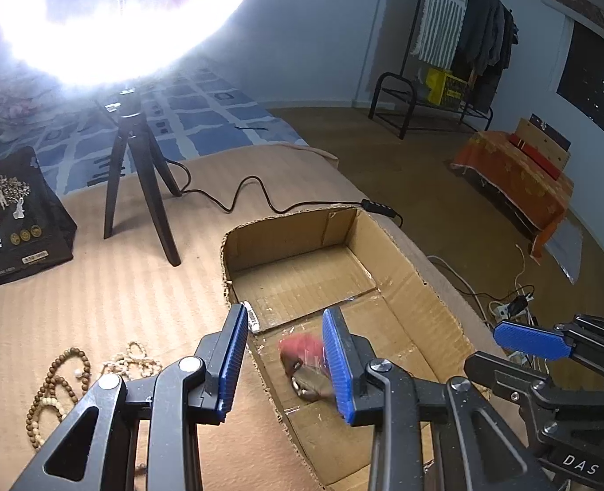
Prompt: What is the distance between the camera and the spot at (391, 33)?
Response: 1527 millimetres.

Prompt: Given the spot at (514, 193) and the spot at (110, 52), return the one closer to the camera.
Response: The spot at (110, 52).

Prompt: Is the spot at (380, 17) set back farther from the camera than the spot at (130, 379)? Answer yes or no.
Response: Yes.

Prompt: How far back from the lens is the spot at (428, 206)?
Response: 1085 millimetres.

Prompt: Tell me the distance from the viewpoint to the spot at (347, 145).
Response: 1364 millimetres.

